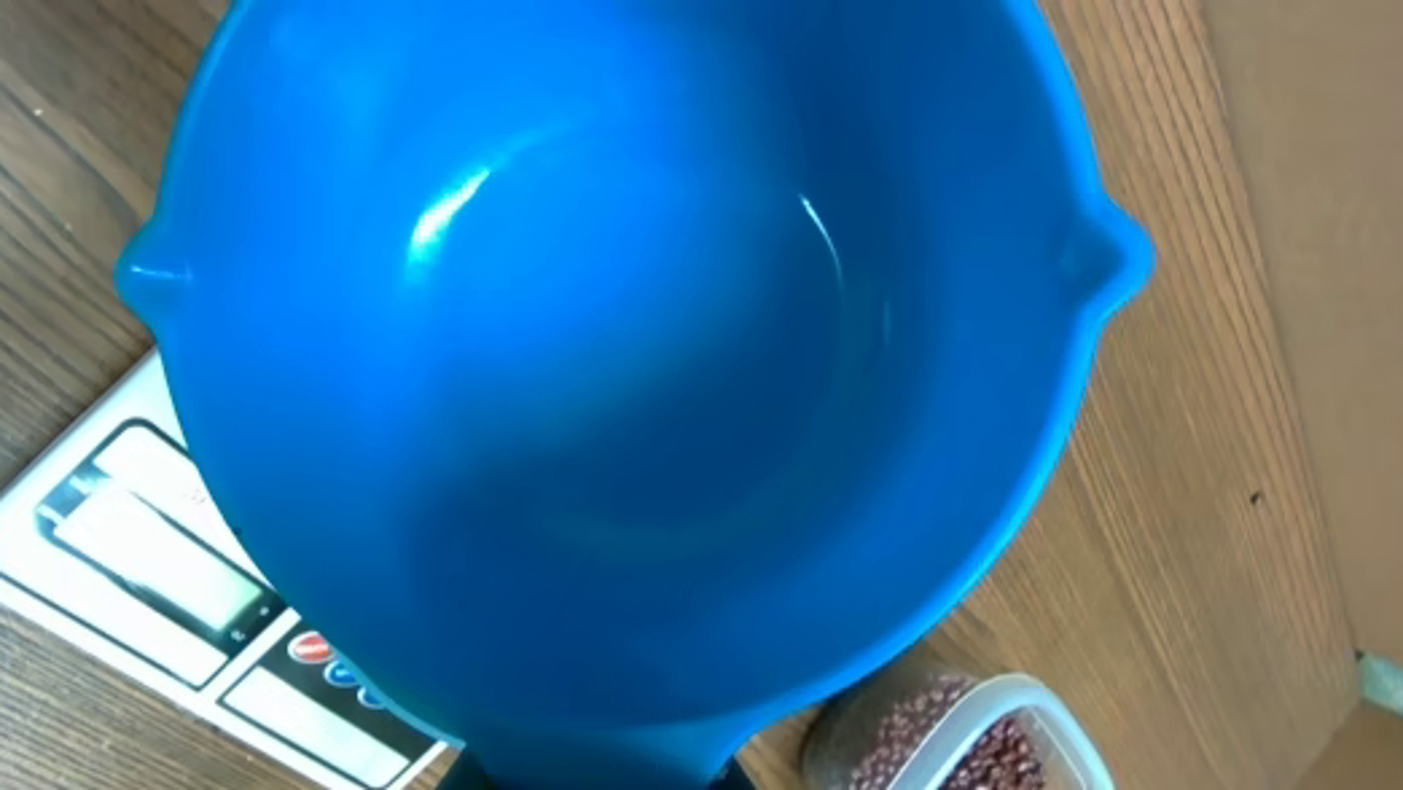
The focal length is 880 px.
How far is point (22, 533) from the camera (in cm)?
22.0
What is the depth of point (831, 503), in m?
0.105
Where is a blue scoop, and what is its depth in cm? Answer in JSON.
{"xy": [627, 283], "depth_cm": 11.2}
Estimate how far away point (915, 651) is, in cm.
43.6
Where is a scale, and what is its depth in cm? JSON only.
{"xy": [103, 549], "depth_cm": 23.0}
